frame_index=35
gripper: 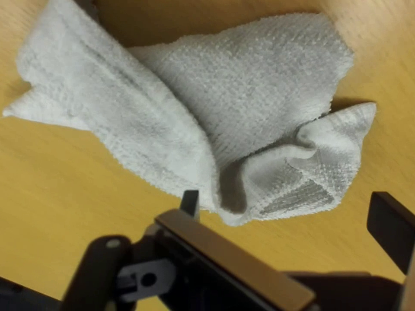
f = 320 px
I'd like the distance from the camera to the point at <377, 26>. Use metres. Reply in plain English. Around 0.211 m.
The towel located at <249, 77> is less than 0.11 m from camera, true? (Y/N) N
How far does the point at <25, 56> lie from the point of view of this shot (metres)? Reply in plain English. That's 0.201 m.
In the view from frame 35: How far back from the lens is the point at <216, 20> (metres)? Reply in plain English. About 0.224 m from the camera.
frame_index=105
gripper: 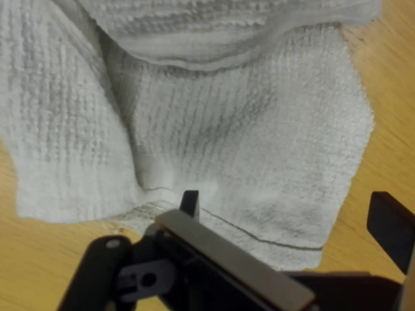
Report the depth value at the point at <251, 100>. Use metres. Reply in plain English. Roughly 0.186 m.
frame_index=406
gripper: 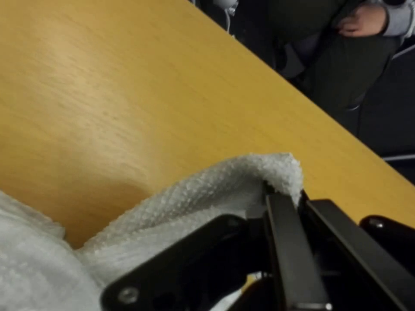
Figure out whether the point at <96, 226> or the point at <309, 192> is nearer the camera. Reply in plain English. The point at <96, 226> is closer.
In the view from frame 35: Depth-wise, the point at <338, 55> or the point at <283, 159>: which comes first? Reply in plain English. Should be the point at <338, 55>.
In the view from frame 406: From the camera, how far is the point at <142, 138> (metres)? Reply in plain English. Close to 0.246 m.
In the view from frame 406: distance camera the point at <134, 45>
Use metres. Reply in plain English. Somewhere near 0.251 m.
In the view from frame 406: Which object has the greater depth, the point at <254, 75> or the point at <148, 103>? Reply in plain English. I think the point at <254, 75>.
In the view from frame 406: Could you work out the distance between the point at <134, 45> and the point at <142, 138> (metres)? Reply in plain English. That's roughly 0.073 m.
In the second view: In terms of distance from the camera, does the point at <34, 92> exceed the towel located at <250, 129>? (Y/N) N
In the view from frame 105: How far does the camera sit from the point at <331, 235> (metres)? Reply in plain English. Close to 0.235 m.
